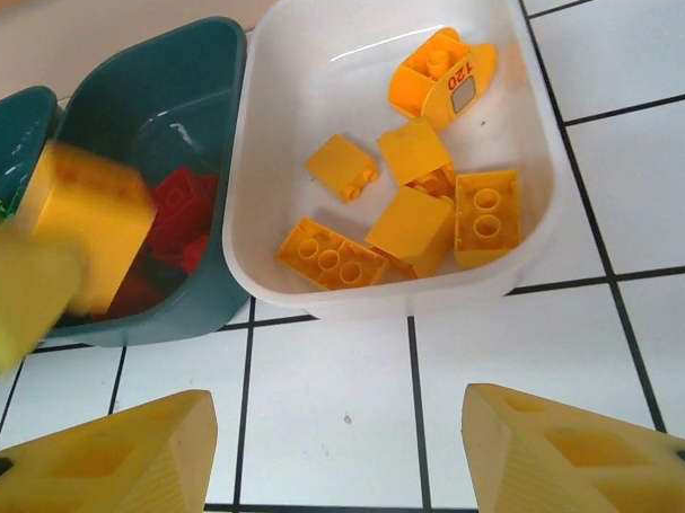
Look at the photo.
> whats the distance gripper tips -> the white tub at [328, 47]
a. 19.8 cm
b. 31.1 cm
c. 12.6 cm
b
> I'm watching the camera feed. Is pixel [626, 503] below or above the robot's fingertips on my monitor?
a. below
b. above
a
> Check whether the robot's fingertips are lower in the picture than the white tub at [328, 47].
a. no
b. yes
b
